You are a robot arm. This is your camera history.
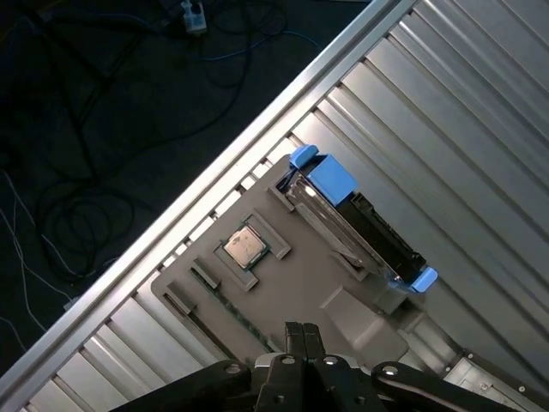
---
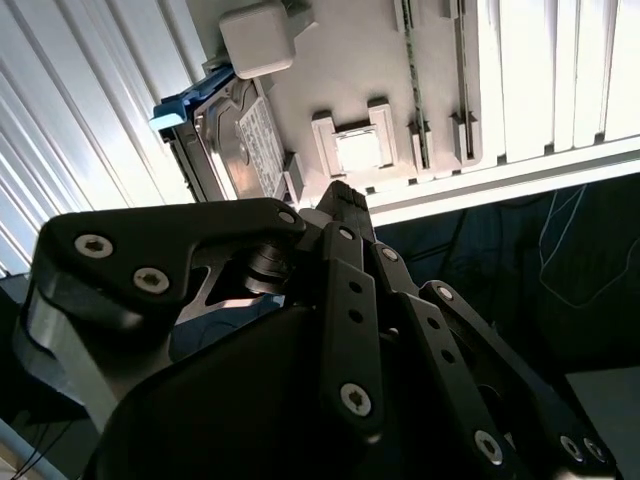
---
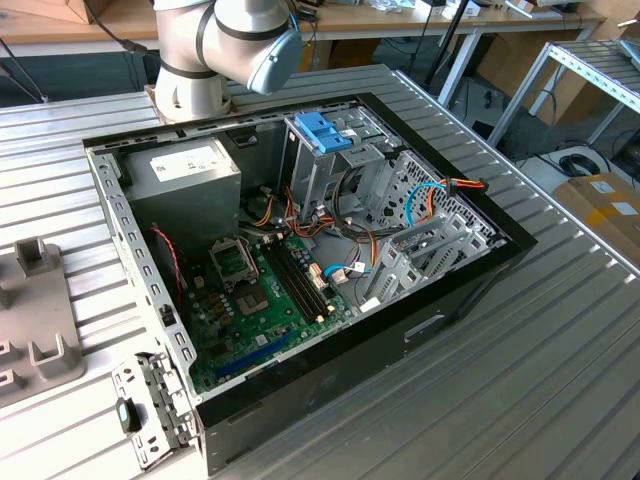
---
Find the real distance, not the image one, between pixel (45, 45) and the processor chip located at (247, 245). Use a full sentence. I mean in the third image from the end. The distance from pixel (45, 45) to the processor chip located at (247, 245) is 47.6 in.
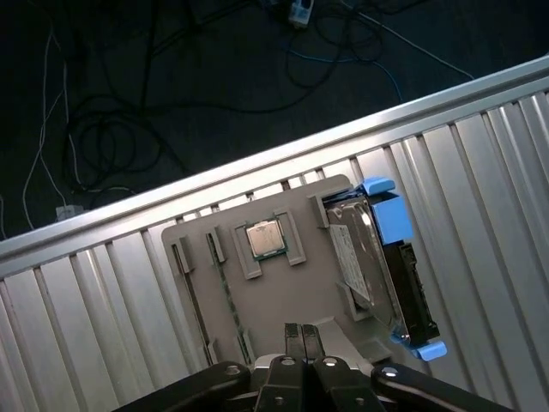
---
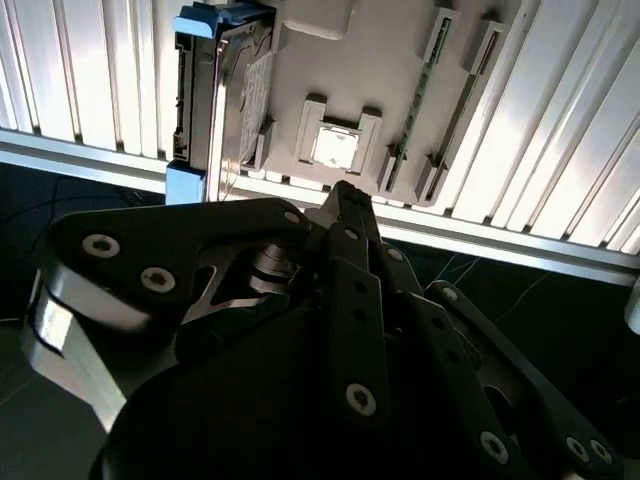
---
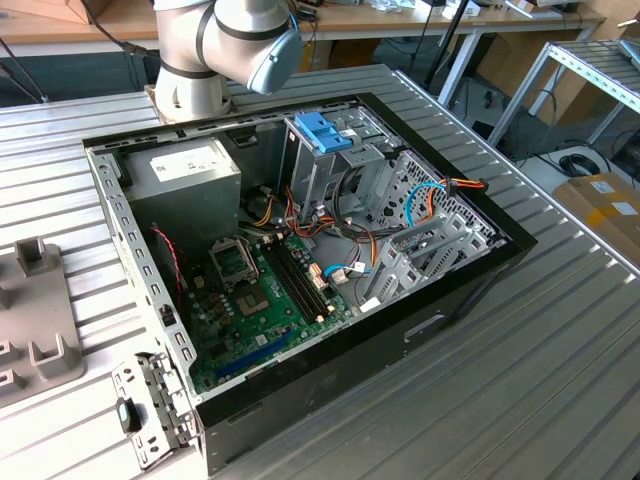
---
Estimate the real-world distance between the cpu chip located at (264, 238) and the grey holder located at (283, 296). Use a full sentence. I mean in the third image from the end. Measured in 3D, the distance from the cpu chip located at (264, 238) to the grey holder located at (283, 296) is 2.6 in.
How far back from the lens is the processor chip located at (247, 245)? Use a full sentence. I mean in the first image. Relative to the camera, the processor chip located at (247, 245) sits at a depth of 13.6 in.
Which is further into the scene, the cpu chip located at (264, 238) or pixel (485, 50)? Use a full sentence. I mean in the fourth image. Of the cpu chip located at (264, 238) and pixel (485, 50), the more remote from the camera is pixel (485, 50).
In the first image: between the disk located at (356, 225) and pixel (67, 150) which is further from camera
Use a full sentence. From the camera's viewpoint, the farther of the disk located at (356, 225) and pixel (67, 150) is pixel (67, 150).
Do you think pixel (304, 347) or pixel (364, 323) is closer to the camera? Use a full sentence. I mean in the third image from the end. For pixel (304, 347) versus pixel (364, 323), closer to the camera is pixel (304, 347).
